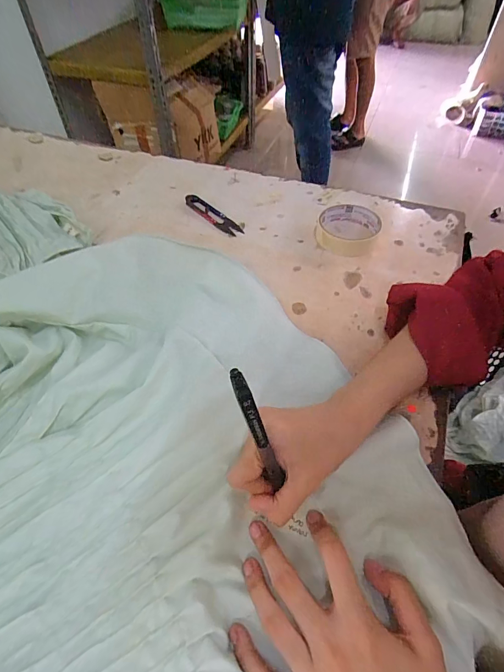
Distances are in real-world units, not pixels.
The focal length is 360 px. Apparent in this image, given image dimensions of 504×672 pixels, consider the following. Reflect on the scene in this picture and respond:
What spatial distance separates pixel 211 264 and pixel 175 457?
201 mm

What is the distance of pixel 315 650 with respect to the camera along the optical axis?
20.1 centimetres

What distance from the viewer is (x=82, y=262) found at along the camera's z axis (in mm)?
375

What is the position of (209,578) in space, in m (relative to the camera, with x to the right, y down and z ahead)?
(-0.030, 0.170, 0.240)

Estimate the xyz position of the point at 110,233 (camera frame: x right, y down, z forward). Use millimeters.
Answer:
(-200, -143, 525)

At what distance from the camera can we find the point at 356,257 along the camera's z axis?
47.6 cm

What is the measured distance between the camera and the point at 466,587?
223 mm

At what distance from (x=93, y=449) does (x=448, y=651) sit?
0.29 metres

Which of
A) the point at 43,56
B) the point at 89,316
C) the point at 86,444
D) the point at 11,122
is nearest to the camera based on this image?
the point at 86,444

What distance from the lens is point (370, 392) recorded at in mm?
289

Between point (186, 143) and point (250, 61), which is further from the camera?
point (250, 61)

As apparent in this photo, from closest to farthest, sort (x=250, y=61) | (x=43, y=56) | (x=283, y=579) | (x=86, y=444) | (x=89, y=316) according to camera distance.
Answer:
1. (x=283, y=579)
2. (x=86, y=444)
3. (x=89, y=316)
4. (x=43, y=56)
5. (x=250, y=61)

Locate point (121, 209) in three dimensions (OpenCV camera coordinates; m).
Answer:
(-0.196, -0.188, 0.559)

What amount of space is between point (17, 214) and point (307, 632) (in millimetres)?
540

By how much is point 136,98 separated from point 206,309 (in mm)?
1395

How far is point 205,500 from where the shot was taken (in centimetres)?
27.3

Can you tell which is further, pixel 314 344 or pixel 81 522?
pixel 314 344

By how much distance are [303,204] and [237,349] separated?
0.31 meters

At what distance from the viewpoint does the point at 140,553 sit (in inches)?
9.86

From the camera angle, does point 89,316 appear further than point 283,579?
Yes

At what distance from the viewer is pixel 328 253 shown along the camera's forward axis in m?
0.48

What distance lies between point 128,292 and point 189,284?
0.210 feet

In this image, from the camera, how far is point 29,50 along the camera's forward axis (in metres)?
1.54
